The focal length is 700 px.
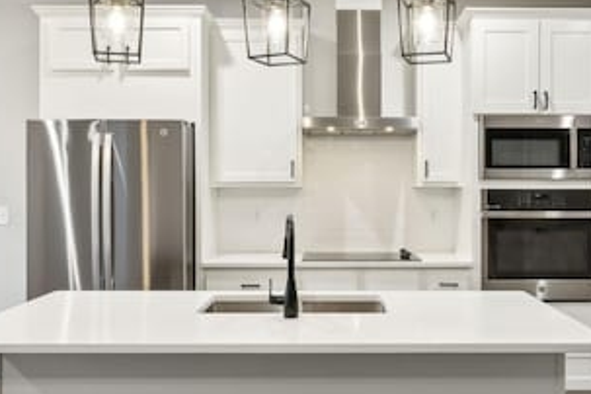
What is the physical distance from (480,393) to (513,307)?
451 mm

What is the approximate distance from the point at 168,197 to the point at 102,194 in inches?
14.8

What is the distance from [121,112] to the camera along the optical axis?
4406mm

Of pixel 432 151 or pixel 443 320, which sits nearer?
pixel 443 320

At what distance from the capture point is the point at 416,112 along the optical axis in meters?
4.57

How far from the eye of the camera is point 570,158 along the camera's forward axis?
4.19 metres

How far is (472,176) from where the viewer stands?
432 cm

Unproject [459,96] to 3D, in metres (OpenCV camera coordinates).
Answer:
(1.09, -0.66, 4.53)

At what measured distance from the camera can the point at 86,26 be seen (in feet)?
14.5

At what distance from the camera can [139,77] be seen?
4.42m

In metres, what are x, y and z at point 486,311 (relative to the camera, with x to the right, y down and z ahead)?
(0.71, 0.42, 2.53)

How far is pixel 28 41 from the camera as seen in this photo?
500 cm

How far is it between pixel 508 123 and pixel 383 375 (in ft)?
7.93

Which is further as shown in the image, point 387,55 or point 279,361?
point 387,55

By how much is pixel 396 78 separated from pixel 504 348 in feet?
10.1

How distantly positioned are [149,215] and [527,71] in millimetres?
2454

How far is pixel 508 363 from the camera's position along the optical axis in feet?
7.47

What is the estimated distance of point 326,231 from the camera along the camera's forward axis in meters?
4.92

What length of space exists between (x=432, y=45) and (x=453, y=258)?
7.86 feet

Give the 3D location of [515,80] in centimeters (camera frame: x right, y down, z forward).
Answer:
(137, -72, 423)
